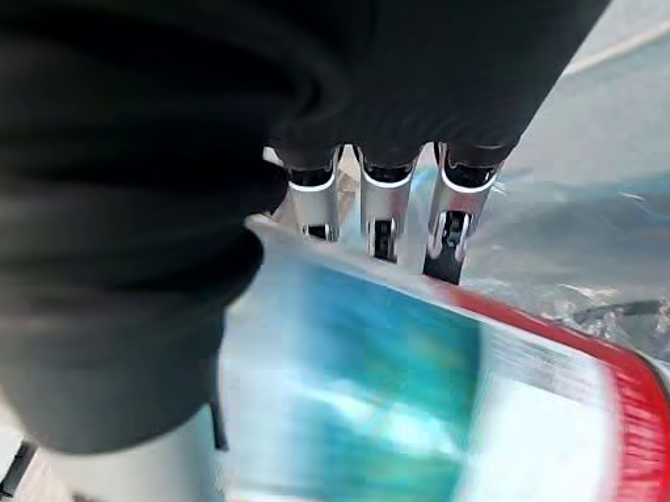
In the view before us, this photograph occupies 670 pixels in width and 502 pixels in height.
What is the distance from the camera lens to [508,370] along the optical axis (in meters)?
0.084

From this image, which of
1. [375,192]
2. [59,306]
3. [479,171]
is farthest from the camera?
[375,192]

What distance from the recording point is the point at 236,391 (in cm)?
7.4

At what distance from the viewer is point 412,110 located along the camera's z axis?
0.074 m

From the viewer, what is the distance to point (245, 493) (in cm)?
7.2

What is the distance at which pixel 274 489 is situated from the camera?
0.241 feet

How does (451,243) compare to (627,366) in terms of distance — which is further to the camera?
(451,243)

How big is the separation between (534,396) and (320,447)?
1.86 inches

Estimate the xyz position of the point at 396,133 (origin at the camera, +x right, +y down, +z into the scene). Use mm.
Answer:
(12, -23, 79)

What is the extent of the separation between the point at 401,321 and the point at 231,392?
0.121ft

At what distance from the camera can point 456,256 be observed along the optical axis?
0.451ft

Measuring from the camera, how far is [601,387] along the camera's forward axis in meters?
0.085

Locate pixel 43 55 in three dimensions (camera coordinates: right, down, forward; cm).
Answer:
(-3.0, -2.0, 4.3)

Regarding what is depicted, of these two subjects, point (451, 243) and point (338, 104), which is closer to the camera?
point (338, 104)

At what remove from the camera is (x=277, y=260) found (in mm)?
85

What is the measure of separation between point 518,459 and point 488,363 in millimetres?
20

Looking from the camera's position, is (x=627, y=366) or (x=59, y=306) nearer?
(x=59, y=306)

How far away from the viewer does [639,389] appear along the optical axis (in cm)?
8.6

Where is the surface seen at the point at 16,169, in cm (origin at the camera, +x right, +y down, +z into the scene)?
(-3.5, -0.9, 4.6)

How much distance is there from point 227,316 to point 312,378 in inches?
0.80

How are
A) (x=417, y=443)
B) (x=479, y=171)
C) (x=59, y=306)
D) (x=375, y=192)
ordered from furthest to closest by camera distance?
(x=375, y=192)
(x=479, y=171)
(x=417, y=443)
(x=59, y=306)

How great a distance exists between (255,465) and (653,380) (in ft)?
0.305
